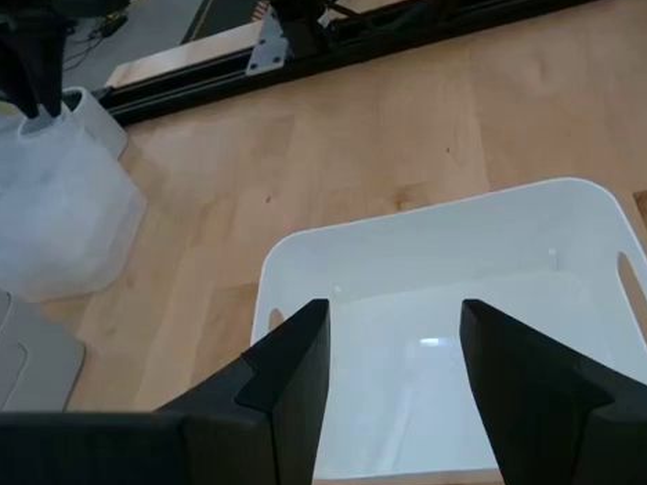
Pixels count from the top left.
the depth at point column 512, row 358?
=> Looks like 7.5 cm.
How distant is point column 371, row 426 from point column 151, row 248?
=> 29.2 cm
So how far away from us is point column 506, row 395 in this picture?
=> Roughly 7.8 cm.
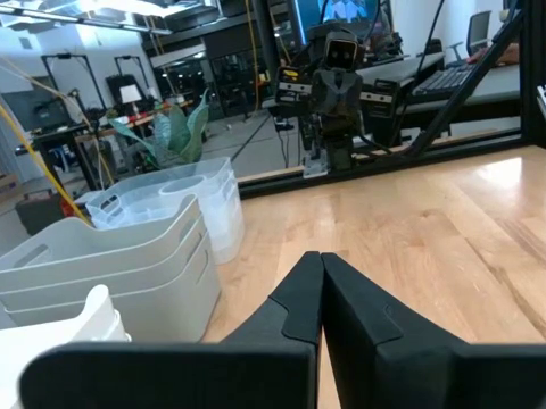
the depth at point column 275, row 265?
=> Looks like 49.4 cm.
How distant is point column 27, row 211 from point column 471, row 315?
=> 475.1 cm
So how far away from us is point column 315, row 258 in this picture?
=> Roughly 10.0 cm.
